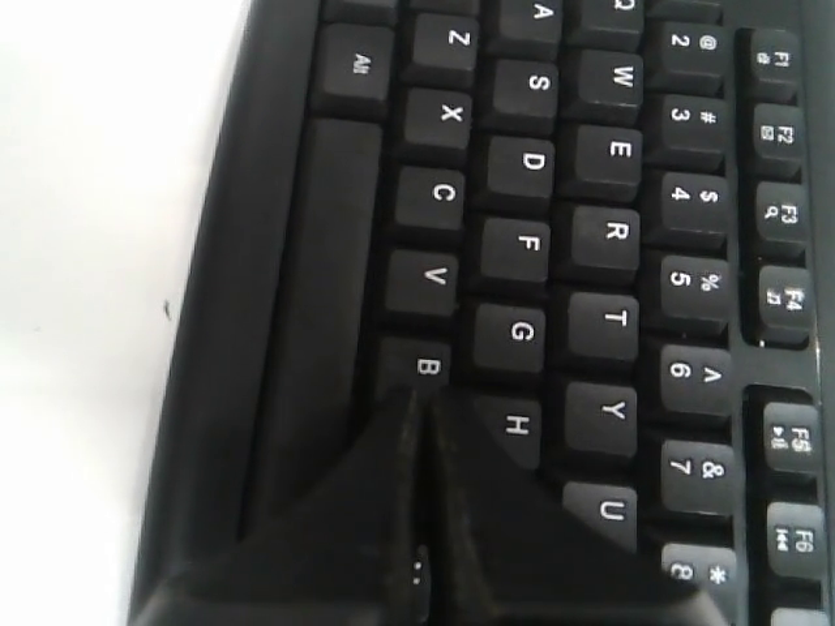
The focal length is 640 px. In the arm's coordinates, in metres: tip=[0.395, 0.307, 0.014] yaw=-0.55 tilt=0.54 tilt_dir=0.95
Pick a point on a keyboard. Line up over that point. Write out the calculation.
Keyboard: pixel (522, 171)
Where the gripper would land: (422, 463)
Gap right in the image ≈ 0.021 m
Gap up in the image ≈ 0.063 m
Image right, in the arm's axes = (cos(yaw), sin(yaw)) = (cos(-0.55), sin(-0.55)) = (0.853, -0.523)
Image up, in the arm's axes = (-sin(yaw), cos(yaw)) = (0.523, 0.853)
Move = gap right × image right + gap up × image up = 0.021 × (0.853, -0.523) + 0.063 × (0.523, 0.853) = (0.051, 0.043) m
Target = tip + move = (0.395, 0.307) + (0.051, 0.043) = (0.446, 0.350) m
Distance to move = √(0.051² + 0.043²) = 0.067 m
Already lined up (within 0.02 m)? 0.067 ≥ 0.02, so no
